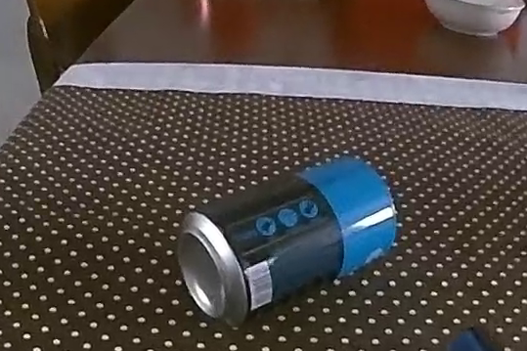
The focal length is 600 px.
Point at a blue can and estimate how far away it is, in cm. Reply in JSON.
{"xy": [319, 223], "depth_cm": 31.5}
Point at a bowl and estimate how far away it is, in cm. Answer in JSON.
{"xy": [465, 7], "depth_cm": 82.1}
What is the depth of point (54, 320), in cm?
33.2
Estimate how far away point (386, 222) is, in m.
0.335
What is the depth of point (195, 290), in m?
0.335
